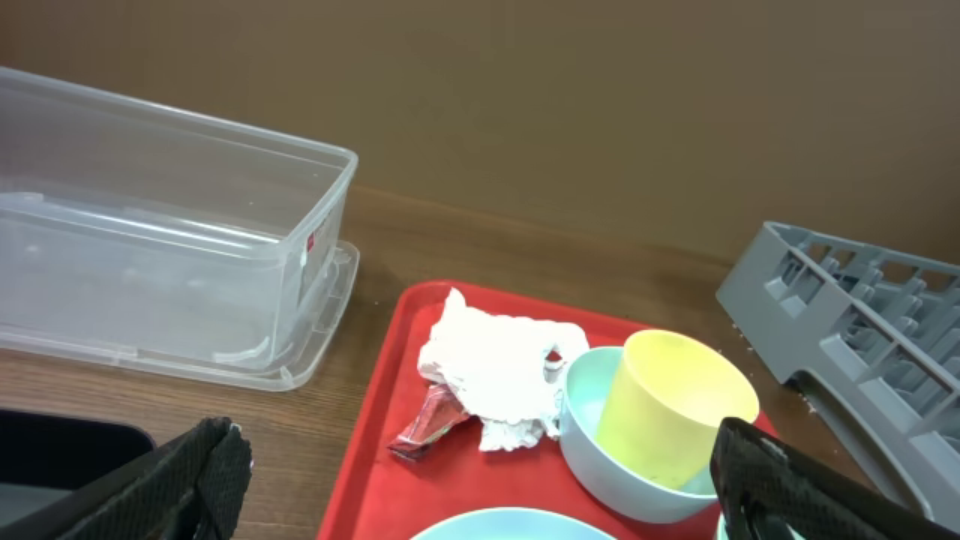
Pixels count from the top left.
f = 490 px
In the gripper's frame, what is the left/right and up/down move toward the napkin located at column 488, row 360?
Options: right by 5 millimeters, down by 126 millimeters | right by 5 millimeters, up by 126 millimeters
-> right by 5 millimeters, down by 126 millimeters
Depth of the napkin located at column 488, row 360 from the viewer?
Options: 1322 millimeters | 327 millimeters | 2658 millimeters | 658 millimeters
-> 327 millimeters
